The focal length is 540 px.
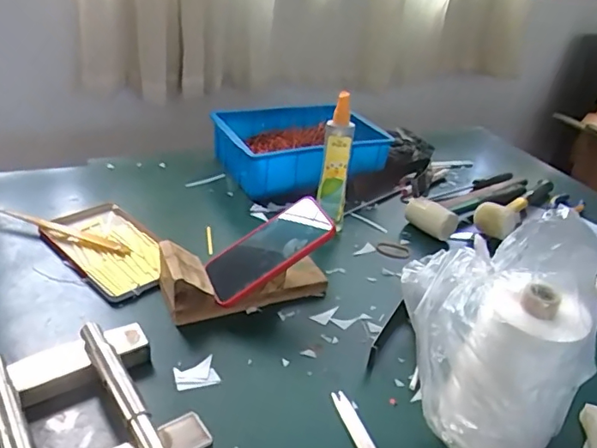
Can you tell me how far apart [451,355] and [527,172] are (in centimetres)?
69.4

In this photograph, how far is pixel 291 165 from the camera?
2.812 feet

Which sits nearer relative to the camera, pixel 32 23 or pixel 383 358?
pixel 383 358

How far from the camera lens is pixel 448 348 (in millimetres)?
524

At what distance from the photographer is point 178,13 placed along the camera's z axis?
3.533 ft

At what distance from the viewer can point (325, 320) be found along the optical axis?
0.663 meters

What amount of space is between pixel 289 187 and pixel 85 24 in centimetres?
57.4

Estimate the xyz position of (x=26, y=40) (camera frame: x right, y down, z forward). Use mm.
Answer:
(-551, -370, 1093)

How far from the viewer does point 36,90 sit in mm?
1127

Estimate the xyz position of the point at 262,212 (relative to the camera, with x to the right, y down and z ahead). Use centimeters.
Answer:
(-5.8, -1.8, 85.4)

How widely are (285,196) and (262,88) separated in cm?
52.2

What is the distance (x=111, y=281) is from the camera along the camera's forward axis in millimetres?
673

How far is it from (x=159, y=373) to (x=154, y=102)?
2.453 feet

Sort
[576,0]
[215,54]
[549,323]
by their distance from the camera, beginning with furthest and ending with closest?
[576,0]
[215,54]
[549,323]

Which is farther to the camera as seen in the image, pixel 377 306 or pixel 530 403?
pixel 377 306

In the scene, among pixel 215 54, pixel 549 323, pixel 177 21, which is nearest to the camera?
pixel 549 323

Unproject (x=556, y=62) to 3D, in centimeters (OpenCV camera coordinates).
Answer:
(97.2, -61.0, 203.7)

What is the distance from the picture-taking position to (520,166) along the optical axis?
3.650 feet

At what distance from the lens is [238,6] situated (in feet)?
3.758

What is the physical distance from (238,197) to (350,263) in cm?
23.0

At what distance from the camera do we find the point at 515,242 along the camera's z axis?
56.1cm

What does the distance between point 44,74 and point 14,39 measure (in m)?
0.082
